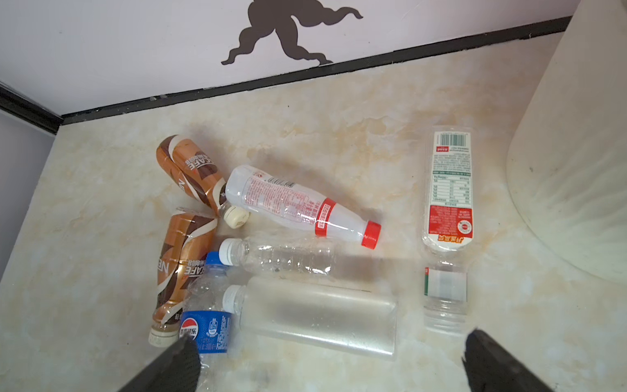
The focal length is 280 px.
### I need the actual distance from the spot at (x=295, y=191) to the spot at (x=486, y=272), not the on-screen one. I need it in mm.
236 mm

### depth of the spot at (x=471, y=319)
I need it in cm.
28.8 cm

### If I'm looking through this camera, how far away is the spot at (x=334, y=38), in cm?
44.4 cm

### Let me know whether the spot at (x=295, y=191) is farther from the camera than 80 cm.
no

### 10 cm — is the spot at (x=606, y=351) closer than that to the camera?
no

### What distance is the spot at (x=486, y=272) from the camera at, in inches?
11.7 in

